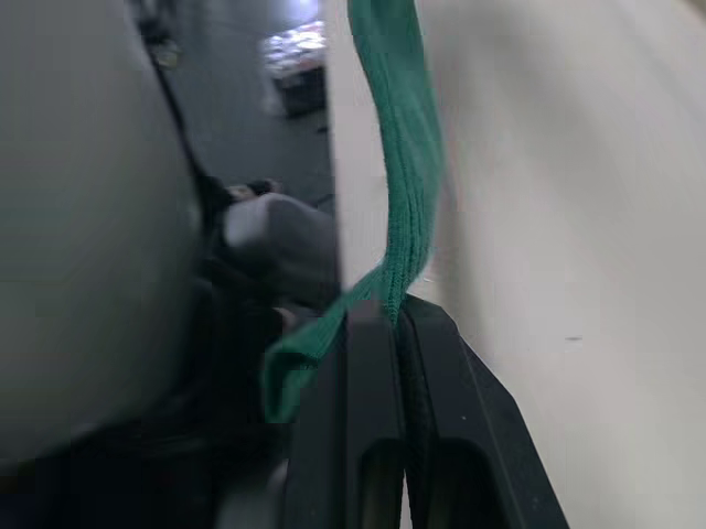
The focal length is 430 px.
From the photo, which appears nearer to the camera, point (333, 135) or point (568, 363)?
point (568, 363)

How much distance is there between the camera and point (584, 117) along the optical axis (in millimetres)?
242

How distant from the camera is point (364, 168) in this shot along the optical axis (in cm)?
25.3

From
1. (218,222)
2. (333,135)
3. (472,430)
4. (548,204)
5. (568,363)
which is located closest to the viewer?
(472,430)

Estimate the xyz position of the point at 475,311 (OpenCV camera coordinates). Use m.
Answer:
(0.056, 0.023, 0.199)

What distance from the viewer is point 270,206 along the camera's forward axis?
0.404 m

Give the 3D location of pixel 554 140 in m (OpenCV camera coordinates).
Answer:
(0.111, -0.067, 0.237)

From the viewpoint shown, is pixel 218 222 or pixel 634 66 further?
pixel 218 222

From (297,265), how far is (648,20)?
12.70 inches

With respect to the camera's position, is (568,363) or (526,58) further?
(526,58)

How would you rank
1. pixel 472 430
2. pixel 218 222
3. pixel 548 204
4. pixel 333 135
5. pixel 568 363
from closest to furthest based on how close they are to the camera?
pixel 472 430 → pixel 568 363 → pixel 548 204 → pixel 333 135 → pixel 218 222

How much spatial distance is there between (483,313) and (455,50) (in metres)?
0.188

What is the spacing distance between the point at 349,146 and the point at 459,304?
12.2cm

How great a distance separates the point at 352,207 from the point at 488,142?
0.085 metres

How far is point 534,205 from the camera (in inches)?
8.64

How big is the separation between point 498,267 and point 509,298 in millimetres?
16

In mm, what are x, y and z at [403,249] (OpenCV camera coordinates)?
(11, -3, 96)

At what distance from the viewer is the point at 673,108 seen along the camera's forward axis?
23.6cm

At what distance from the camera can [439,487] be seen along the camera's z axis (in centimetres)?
6.0

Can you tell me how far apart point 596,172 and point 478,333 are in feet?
0.361

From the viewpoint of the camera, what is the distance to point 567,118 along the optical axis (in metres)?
0.243

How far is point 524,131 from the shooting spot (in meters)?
0.243

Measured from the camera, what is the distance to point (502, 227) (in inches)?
8.52
